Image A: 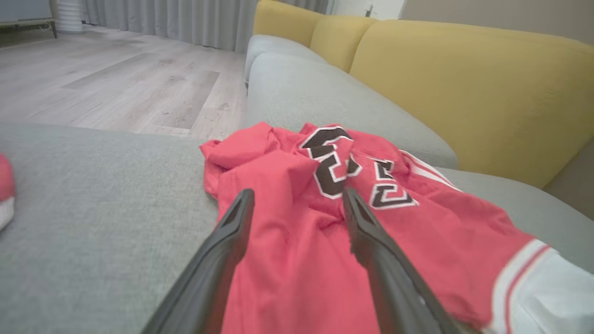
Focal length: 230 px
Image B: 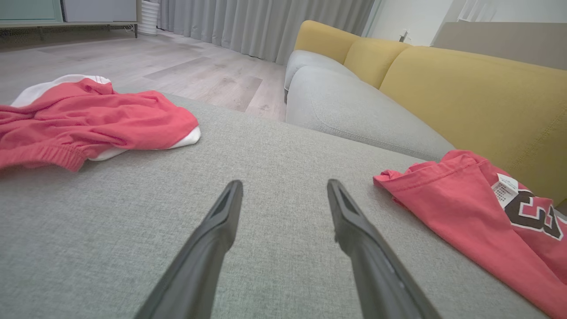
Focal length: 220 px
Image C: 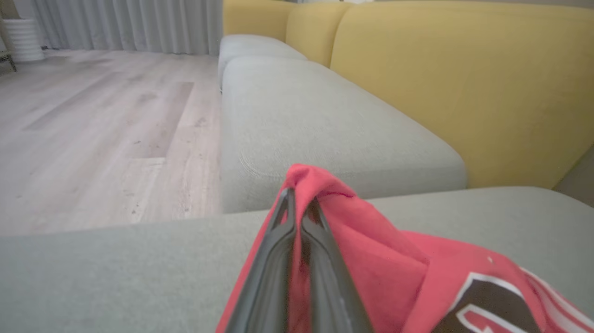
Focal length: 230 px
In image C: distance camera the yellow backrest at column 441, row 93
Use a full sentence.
The depth at the yellow backrest at column 441, row 93 is 65.6 centimeters.
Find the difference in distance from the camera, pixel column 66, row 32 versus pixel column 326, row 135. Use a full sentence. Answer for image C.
Pixel column 66, row 32 is more remote from the camera than pixel column 326, row 135 by 195.5 centimeters.
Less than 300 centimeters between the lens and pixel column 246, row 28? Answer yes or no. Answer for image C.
Yes.
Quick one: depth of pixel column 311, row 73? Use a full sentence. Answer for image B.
The distance from the camera to pixel column 311, row 73 is 119.8 centimeters.
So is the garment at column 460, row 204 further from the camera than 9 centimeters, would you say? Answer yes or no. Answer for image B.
Yes.
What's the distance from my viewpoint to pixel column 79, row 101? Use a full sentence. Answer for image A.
Along the camera's viewing axis, pixel column 79, row 101 is 106.3 centimeters out.
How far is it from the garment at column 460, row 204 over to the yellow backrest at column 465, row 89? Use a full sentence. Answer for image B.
As the crow flies, the garment at column 460, row 204 to the yellow backrest at column 465, row 89 is 88.0 centimeters.
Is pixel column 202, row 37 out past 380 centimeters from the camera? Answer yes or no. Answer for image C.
No.
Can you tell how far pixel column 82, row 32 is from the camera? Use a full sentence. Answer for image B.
The estimated depth of pixel column 82, row 32 from the camera is 198.7 centimeters.
